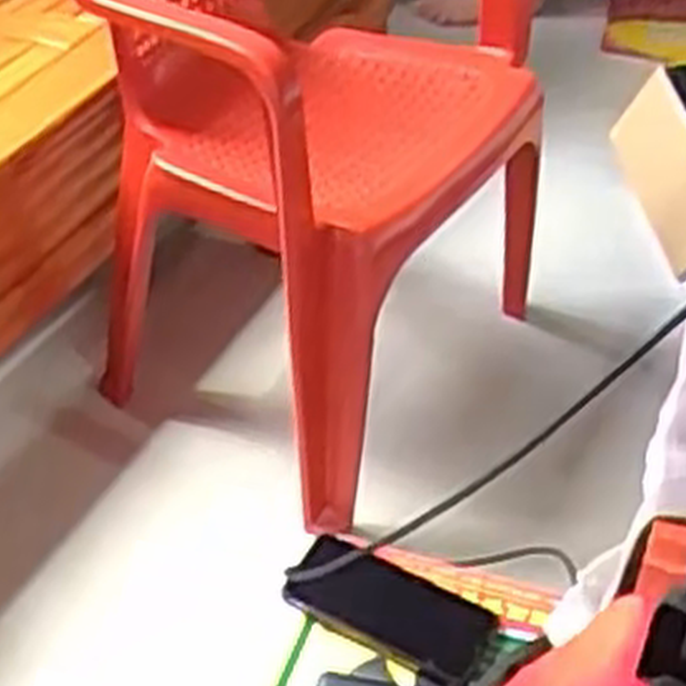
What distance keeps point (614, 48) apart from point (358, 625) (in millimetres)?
1519

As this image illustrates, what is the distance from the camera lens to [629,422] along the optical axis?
135.6cm

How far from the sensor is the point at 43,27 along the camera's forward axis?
1.59 metres

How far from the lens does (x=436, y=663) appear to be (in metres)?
1.03

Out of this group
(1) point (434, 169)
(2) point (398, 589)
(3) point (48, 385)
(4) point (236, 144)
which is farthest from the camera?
(3) point (48, 385)

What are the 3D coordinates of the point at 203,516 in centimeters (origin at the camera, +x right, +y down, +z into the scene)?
(-15.1, 18.8, 139.4)

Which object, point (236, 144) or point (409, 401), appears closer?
point (236, 144)

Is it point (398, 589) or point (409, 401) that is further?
point (409, 401)

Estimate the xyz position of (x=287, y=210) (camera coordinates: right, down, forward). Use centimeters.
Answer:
(-5.1, -12.3, 119.2)

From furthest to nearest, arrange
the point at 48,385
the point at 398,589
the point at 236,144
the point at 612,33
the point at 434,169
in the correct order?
the point at 612,33, the point at 48,385, the point at 236,144, the point at 434,169, the point at 398,589

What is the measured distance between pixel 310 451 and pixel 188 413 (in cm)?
26.1

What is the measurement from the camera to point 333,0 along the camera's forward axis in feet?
7.32

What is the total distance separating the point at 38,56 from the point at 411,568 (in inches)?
31.06

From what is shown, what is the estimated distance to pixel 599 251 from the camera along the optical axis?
1.62m

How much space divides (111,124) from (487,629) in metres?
0.77

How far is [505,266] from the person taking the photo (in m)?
1.61

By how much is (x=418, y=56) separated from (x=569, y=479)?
52.2 centimetres

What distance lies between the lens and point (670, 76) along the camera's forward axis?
168.9cm

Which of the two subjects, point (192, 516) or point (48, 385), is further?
point (48, 385)

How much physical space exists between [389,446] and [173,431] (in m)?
0.29

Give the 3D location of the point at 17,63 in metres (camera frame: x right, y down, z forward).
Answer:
(-0.388, -0.333, 1.512)

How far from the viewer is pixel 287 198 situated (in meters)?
1.18

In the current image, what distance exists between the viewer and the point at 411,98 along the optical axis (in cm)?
148.0
